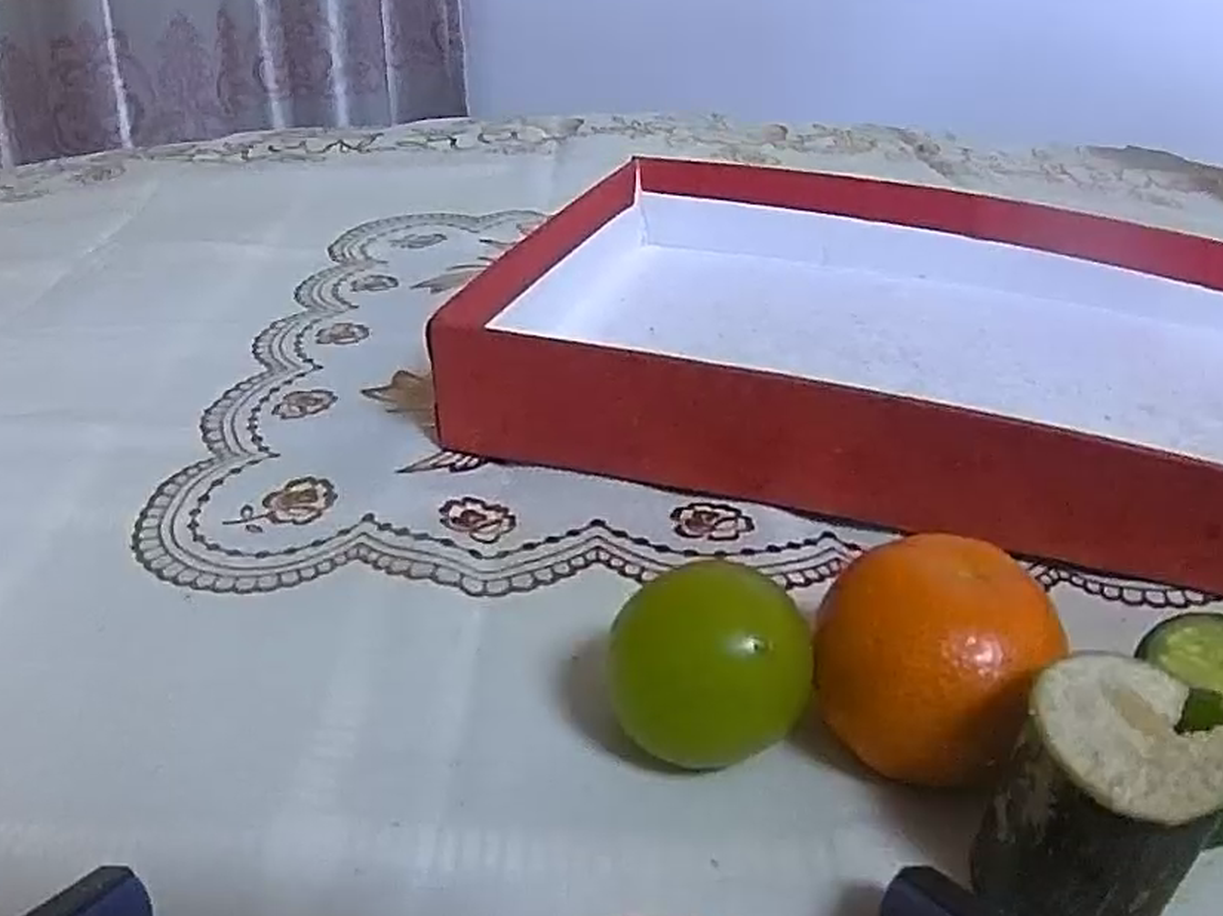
> I want a half-size crop that includes the part of the empty red tray at (x=995, y=480). Which half do I discard, right or left?
1. right 2. left
2. left
> If the hand sits mid-frame, which side of it, right or left, has less room to spare because of the empty red tray at (x=995, y=480)?
1. right 2. left
1. right
